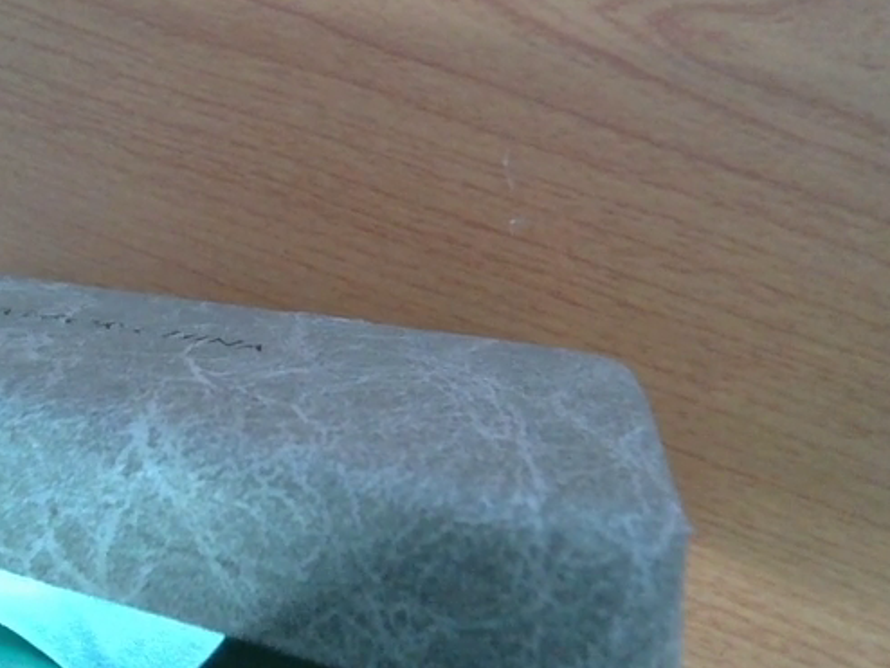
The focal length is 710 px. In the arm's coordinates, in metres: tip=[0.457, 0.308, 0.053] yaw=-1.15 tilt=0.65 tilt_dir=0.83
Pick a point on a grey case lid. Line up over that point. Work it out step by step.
Grey case lid: pixel (440, 517)
Going straight down, the gripper lands at: (422, 490)
Error right in the image ≈ 0.018 m
Error up in the image ≈ 0.011 m (as if seen from straight overhead; perspective puts the point's pixel below the landing spot)
Image right, in the arm's axes = (cos(yaw), sin(yaw)) = (cos(-1.15), sin(-1.15)) = (0.408, -0.913)
Image up, in the arm's axes = (-sin(yaw), cos(yaw)) = (0.913, 0.408)
Move = error right · image right + error up · image up = 0.018 · (0.408, -0.913) + 0.011 · (0.913, 0.408) = (0.017, -0.012) m
New position = tip + move = (0.457, 0.308) + (0.017, -0.012) = (0.474, 0.296) m
Length of the move = √(0.017² + (-0.012)²) = 0.021 m
Already lined up (within 0.02 m)? 0.021 ≥ 0.02, so no
